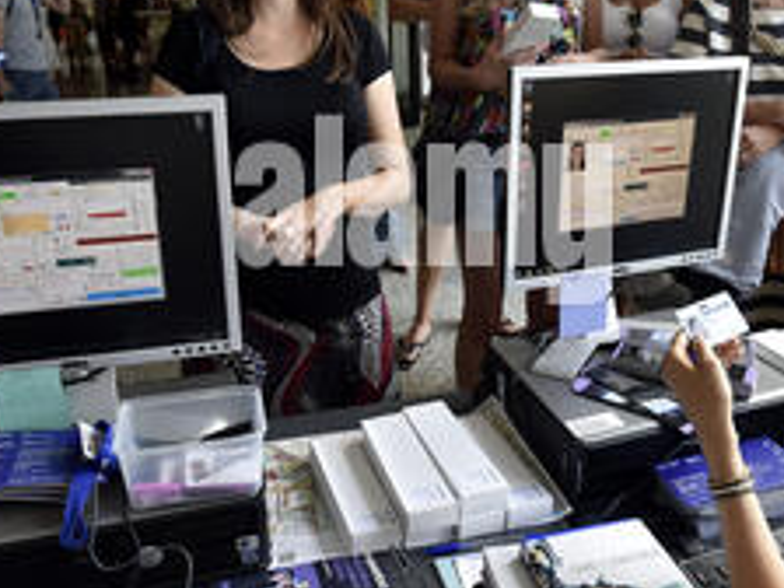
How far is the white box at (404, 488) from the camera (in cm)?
105.1
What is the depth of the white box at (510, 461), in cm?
107.1
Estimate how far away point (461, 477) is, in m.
1.06
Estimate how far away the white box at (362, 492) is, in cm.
107.7
